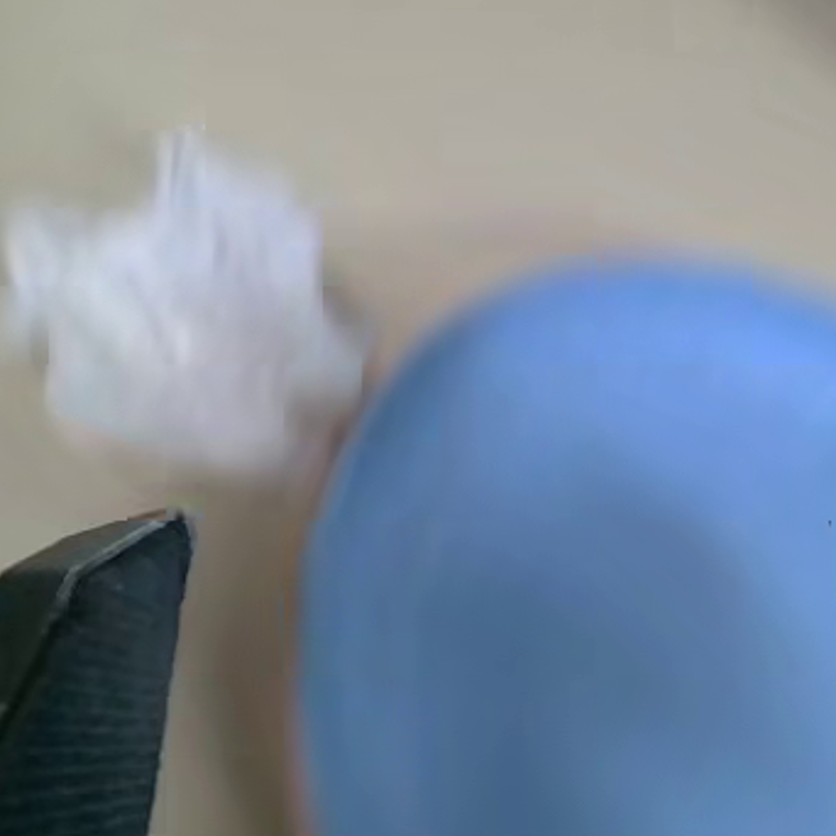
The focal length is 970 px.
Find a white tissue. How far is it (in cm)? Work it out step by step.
Location: (191, 348)
Opposite edges: (128, 211), (261, 477)
Size in the image = √((261 - 128)² + (477 - 211)²) = 297 px
Actual size ≈ 4.9 cm
Distance = focal length · actual size / size in the image = 970 · 4.9 / 297 = 16.0 cm
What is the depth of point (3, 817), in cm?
6.0
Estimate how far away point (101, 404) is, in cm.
15.9
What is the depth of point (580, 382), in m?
0.189
